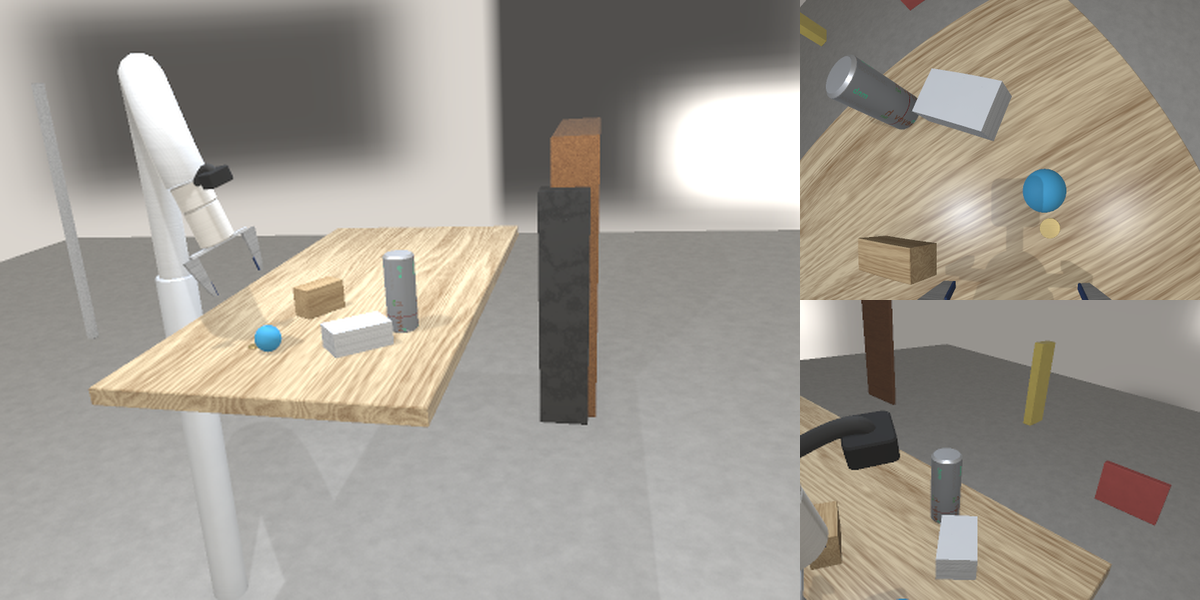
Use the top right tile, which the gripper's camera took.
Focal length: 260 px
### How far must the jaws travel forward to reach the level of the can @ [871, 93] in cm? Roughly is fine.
Around 8 cm to go.

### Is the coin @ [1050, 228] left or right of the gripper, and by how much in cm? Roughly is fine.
That's 4 cm to the right.

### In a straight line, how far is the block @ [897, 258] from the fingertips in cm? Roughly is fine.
Close to 15 cm.

